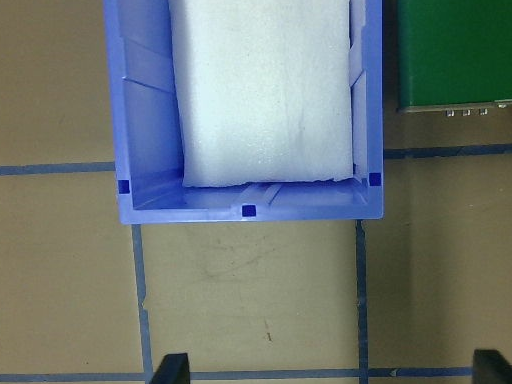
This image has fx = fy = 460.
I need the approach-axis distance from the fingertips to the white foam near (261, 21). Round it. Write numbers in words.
twelve inches
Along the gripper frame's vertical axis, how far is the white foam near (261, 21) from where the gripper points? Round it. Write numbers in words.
seven inches up
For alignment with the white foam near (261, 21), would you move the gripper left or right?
left
